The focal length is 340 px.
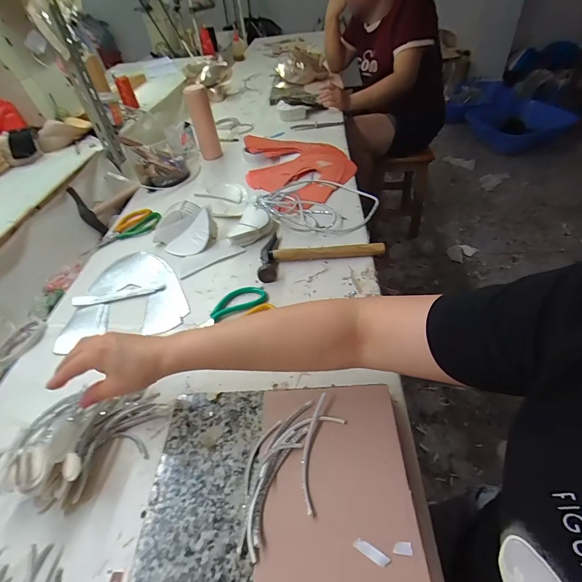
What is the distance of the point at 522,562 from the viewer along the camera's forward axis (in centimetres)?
21.4

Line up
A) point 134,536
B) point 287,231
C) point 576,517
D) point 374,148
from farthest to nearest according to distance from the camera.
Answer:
point 374,148, point 287,231, point 134,536, point 576,517

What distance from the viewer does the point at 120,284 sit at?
2.156 ft

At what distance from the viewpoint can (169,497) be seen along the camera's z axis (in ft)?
1.20

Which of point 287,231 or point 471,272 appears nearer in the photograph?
point 287,231

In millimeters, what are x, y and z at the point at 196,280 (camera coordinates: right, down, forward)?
(-183, -20, 651)

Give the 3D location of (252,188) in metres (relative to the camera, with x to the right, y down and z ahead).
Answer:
(-0.102, -0.274, 0.903)

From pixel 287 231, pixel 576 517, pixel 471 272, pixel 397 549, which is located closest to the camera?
pixel 576 517

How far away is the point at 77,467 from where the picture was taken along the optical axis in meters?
0.37

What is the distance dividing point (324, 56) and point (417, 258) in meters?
1.00

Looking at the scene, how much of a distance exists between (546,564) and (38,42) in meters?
1.51

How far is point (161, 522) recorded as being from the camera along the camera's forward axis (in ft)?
1.15

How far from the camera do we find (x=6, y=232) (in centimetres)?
67.1

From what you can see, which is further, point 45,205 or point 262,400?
point 45,205

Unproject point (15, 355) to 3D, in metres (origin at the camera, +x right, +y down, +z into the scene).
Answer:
(-0.468, 0.109, 0.575)

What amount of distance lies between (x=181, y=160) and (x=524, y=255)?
1.68 metres

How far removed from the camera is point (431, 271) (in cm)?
165.6

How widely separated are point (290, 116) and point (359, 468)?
118.7 centimetres

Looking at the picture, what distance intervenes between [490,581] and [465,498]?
0.13m

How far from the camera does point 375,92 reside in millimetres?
1348

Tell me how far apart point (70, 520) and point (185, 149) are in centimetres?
94.9

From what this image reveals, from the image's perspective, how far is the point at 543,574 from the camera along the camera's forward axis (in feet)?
0.66

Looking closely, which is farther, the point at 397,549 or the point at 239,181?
the point at 239,181
